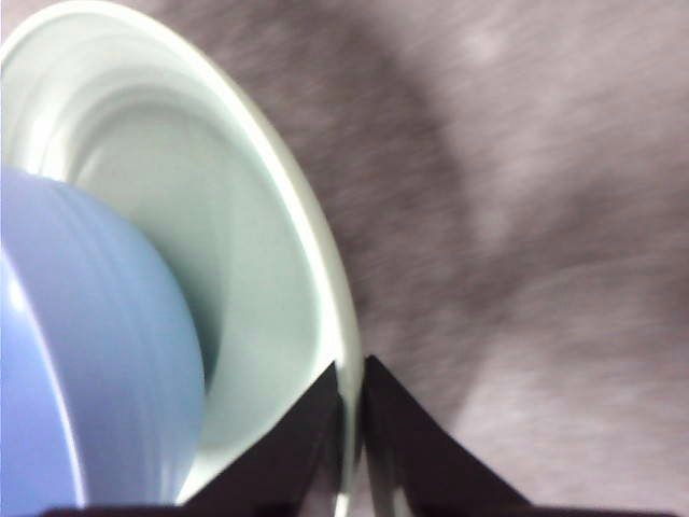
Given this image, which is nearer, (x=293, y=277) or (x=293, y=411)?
(x=293, y=411)

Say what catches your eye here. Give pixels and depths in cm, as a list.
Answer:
- plate (216,206): 14.3 cm
- bowl (75,357): 10.9 cm

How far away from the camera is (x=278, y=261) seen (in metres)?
0.13

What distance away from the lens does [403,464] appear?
7.5cm

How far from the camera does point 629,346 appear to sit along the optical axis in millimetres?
106

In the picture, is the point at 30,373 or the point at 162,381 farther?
the point at 30,373

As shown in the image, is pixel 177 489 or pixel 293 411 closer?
pixel 293 411

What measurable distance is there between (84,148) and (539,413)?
0.16 m

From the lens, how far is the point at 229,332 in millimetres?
152

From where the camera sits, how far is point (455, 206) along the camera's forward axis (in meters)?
0.12

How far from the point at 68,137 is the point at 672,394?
0.19 m

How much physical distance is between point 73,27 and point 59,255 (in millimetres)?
64

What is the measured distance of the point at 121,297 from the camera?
0.420 ft

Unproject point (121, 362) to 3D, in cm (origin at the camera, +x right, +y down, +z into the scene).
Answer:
(-5.7, 2.6, 12.0)

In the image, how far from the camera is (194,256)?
0.15 metres

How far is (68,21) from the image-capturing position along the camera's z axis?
5.09 inches

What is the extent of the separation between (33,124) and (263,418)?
0.402 feet

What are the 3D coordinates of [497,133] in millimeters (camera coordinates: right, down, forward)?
(34, -29, 114)
